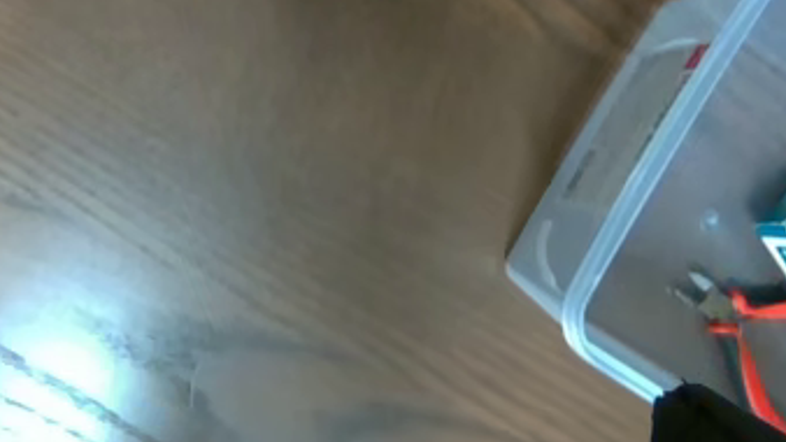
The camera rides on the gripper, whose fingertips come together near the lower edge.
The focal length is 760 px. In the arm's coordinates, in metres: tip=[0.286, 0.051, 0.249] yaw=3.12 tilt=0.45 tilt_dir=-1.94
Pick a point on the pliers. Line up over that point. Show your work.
Pliers: pixel (729, 308)
Where the gripper would land: (238, 209)
Error right in the image ≈ 0.251 m
Error up in the image ≈ -0.053 m
Image right, in the arm's axes = (cos(yaw), sin(yaw)) = (cos(3.12), sin(3.12)) = (-1.000, 0.022)
Image up, in the arm's axes = (-sin(yaw), cos(yaw)) = (-0.022, -1.000)
Move = error right · image right + error up · image up = 0.251 · (-1.000, 0.022) + (-0.053) · (-0.022, -1.000) = (-0.250, 0.059) m
Target = tip + move = (0.286, 0.051) + (-0.250, 0.059) = (0.036, 0.110) m
Length of the move = √((-0.250)² + 0.059²) = 0.257 m
Lined up to begin with (within 0.02 m)? 0.257 ≥ 0.02, so no
